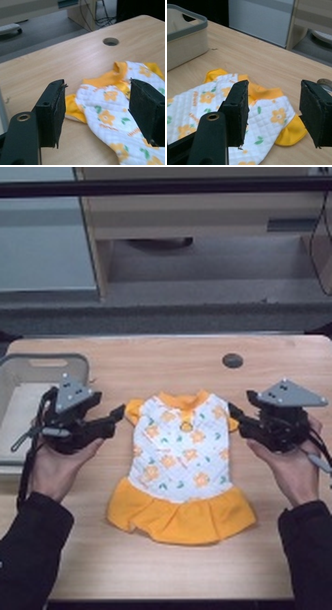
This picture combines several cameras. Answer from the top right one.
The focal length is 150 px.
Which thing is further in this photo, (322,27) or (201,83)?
(322,27)

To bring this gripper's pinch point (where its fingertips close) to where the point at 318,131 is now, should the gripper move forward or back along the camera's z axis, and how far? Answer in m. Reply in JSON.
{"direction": "back", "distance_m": 0.038}

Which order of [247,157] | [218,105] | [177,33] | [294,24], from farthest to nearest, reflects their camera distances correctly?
[294,24], [177,33], [218,105], [247,157]

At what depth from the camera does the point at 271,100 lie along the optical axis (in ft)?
0.895

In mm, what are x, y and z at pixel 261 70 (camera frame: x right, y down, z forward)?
(32, -31, 381)

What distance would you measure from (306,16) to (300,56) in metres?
0.997

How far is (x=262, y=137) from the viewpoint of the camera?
0.230m

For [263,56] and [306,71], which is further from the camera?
[263,56]

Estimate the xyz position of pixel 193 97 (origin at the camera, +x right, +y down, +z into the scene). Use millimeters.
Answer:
(-102, 27, 284)

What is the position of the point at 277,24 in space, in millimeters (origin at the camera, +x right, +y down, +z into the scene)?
(265, -549, 1392)

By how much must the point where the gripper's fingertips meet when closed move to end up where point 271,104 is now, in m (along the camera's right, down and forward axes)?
(0.022, 0.032, 0.155)

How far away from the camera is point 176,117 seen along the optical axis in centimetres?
24.4

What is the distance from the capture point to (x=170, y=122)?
0.236 m

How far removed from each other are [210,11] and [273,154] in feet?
4.920

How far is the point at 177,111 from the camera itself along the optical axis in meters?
0.250

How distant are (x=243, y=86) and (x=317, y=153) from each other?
0.207 metres

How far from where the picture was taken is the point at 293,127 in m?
0.246

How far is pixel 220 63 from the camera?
15.79 inches

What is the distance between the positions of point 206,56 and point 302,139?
1.044ft

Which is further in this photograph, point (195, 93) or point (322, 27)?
point (322, 27)

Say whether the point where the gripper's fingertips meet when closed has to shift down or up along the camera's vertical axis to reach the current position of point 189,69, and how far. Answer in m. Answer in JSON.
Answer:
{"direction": "up", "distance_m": 0.041}

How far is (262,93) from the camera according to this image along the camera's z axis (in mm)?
287

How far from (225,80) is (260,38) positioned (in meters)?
1.355

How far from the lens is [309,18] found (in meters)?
1.235

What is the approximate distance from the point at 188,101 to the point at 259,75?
0.170m

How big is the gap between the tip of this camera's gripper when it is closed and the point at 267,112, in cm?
15.1

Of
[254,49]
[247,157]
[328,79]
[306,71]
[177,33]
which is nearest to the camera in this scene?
[247,157]
